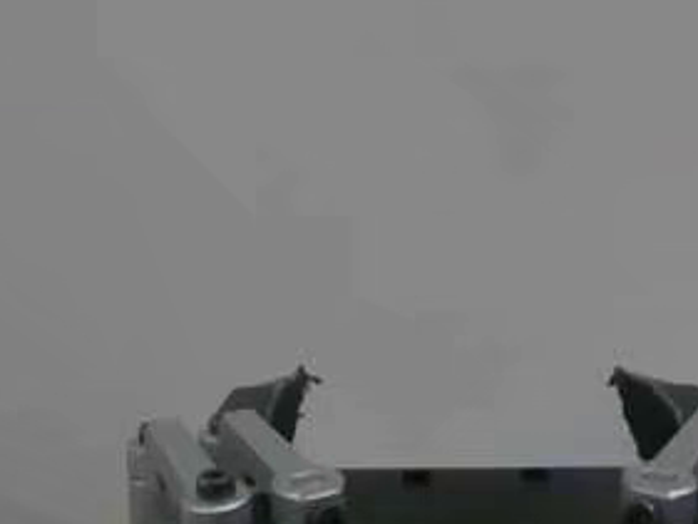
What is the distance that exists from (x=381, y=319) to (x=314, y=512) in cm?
47.2

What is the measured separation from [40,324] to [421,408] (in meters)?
0.300

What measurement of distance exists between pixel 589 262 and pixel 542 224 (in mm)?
47

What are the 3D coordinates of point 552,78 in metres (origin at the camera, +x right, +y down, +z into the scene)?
(0.146, -0.131, 0.566)

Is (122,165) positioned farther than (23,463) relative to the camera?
No

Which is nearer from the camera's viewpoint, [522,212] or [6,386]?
[522,212]

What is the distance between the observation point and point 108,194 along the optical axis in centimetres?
62.0

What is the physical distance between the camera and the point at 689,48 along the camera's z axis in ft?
1.806

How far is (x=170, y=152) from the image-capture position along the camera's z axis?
0.607 metres

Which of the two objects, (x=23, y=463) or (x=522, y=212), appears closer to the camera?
(x=522, y=212)

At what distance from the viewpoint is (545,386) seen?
0.637m

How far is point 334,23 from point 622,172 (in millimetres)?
235

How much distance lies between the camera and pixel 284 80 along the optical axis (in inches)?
23.02

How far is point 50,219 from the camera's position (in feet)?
2.060

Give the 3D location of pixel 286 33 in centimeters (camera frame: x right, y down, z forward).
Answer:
(-4.3, -16.2, 57.5)

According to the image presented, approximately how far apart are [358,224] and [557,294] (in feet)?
0.523

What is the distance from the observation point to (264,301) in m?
0.634

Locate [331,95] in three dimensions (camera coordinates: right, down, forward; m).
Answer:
(-0.012, -0.120, 0.585)

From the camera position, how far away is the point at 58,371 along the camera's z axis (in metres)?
0.662

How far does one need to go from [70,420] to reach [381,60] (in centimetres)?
37.3

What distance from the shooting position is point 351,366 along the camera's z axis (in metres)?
0.645
